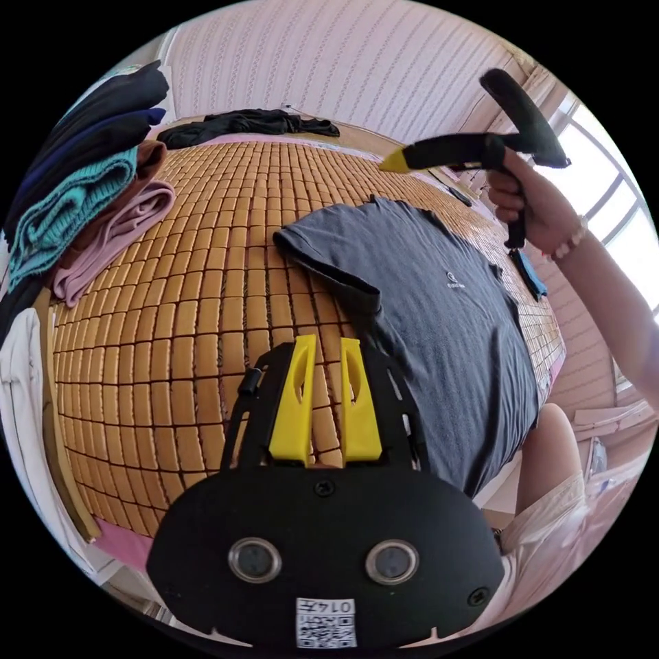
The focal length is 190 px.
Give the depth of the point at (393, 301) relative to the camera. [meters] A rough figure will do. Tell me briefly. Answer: The point at (393, 301) lies at roughly 0.24 meters from the camera.
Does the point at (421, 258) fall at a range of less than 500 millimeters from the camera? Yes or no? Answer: yes
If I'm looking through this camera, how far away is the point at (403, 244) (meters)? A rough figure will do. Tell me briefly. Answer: The camera is separated from the point at (403, 244) by 0.31 meters.
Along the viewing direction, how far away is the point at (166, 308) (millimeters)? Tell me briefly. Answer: The camera sees the point at (166, 308) at a depth of 154 millimeters.
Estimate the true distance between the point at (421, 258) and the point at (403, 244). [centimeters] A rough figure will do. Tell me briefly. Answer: Going straight from the point at (421, 258) to the point at (403, 244) covers 4 centimeters.
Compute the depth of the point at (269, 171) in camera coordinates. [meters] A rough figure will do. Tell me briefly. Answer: From the viewpoint of this photo, the point at (269, 171) is 0.30 meters away.
